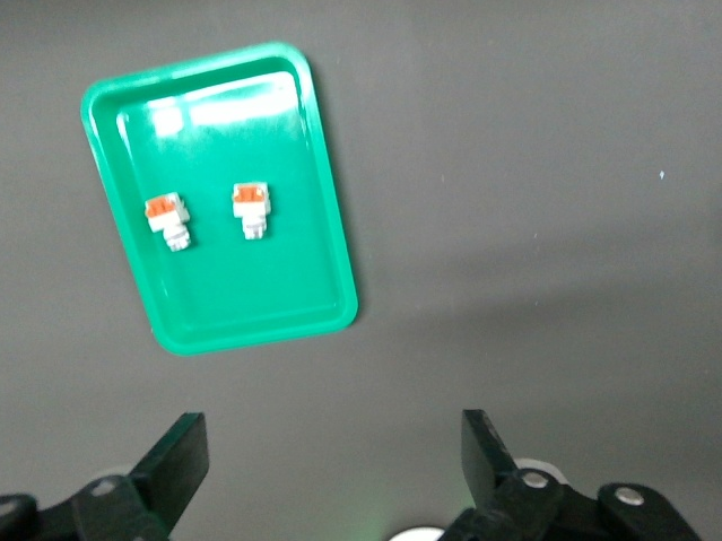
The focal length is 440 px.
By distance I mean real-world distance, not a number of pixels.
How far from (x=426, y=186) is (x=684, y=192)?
0.974ft

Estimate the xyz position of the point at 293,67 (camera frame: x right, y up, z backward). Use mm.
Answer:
(-72, 216, -466)

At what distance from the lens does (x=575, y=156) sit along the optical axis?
1.628ft

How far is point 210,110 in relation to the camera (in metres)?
0.504

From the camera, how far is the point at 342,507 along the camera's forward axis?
641 millimetres

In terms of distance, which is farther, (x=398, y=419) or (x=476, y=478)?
(x=398, y=419)

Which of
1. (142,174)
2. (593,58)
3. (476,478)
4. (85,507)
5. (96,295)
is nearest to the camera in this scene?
(85,507)

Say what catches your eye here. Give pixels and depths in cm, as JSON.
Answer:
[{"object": "green tray", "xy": [328, 225], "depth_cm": 50.9}]

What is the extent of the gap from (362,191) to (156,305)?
289 mm

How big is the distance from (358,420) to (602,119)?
0.479m

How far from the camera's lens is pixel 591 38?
465mm

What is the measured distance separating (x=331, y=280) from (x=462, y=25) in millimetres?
322

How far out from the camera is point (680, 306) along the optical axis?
535mm

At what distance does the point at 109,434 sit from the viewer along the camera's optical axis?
24.66 inches

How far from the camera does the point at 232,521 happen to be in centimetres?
65.7

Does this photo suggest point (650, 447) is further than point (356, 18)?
Yes

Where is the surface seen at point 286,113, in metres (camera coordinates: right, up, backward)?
(-0.085, 0.179, -0.500)

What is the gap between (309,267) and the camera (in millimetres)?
546
